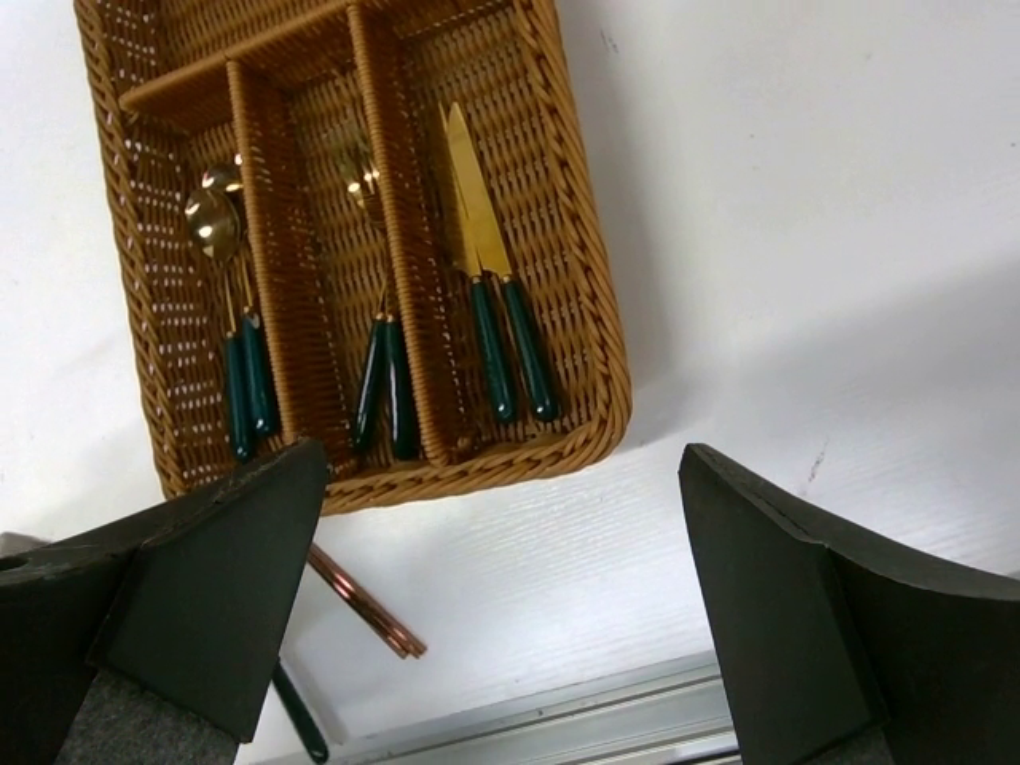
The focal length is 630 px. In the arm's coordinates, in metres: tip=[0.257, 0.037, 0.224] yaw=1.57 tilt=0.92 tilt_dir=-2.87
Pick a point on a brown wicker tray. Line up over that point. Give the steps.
Brown wicker tray: at (200, 80)
Where the gripper would land: (624, 418)
Offset right in the picture ≈ -0.256 m
Offset up in the picture ≈ 0.198 m
Picture right, in the arm's axes = (cos(yaw), sin(yaw)) = (cos(1.57), sin(1.57)) = (0.001, 1.000)
Picture up, in the arm's axes = (-sin(yaw), cos(yaw)) = (-1.000, 0.001)
Move = offset right × picture right + offset up × picture up = -0.256 × (0.001, 1.000) + 0.198 × (-1.000, 0.001) = (-0.198, -0.256) m
Goal = tip + move = (0.257, 0.037) + (-0.198, -0.256) = (0.059, -0.219) m
Distance to move = √((-0.198)² + (-0.256)²) = 0.324 m
Lined up to begin with (within 0.02 m)? 0.324 ≥ 0.02, so no
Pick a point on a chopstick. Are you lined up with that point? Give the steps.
Chopstick: at (402, 641)
Where the gripper would land: (624, 418)
Offset right in the picture ≈ -0.153 m
Offset up in the picture ≈ -0.150 m
Picture right, in the arm's axes = (cos(yaw), sin(yaw)) = (cos(1.57), sin(1.57)) = (0.001, 1.000)
Picture up, in the arm's axes = (-sin(yaw), cos(yaw)) = (-1.000, 0.001)
Move = offset right × picture right + offset up × picture up = -0.153 × (0.001, 1.000) + (-0.150) × (-1.000, 0.001) = (0.150, -0.153) m
Goal = tip + move = (0.257, 0.037) + (0.150, -0.153) = (0.407, -0.116) m
Distance to move = √(0.150² + (-0.153)²) = 0.214 m
Lined up (within 0.02 m)? 0.214 ≥ 0.02, so no
